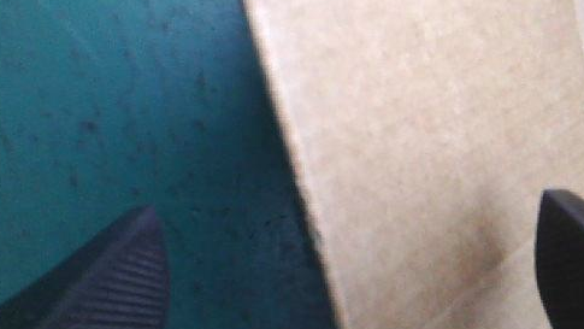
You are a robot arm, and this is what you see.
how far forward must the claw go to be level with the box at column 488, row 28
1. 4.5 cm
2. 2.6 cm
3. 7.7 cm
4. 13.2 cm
2
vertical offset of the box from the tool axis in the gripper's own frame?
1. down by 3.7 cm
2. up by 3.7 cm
2
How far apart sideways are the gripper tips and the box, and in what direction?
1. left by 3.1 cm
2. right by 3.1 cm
2
